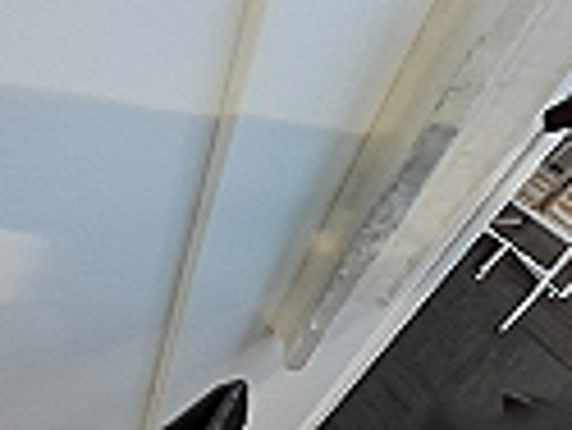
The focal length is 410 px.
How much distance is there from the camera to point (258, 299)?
21.2 centimetres

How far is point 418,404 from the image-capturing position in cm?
121.6

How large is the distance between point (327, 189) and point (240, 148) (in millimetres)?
62

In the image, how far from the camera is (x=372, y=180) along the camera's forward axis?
0.164 m

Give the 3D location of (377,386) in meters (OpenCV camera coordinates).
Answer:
(0.277, 0.520, 1.219)

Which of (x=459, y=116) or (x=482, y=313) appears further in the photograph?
(x=482, y=313)

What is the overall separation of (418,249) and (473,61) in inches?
5.53

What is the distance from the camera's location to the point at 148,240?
0.410 ft

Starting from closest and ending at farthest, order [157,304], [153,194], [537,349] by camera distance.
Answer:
[153,194] → [157,304] → [537,349]

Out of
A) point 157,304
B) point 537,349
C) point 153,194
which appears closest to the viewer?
point 153,194

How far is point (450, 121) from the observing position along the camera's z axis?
0.132m

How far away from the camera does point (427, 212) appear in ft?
0.758

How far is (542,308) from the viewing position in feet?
5.695

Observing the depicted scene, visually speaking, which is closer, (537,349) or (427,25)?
(427,25)

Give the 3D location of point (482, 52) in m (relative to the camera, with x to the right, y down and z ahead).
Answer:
(0.059, -0.048, 0.122)

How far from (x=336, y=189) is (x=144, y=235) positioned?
3.48 inches

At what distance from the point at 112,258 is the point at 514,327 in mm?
1818

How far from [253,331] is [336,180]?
11.6cm

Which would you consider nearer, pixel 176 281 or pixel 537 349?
pixel 176 281

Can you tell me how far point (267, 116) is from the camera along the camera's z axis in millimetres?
121

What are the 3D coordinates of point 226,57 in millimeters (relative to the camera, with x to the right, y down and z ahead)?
(-14, -38, 100)

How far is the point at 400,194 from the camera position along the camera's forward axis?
5.76 inches

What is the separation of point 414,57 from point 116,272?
121 mm
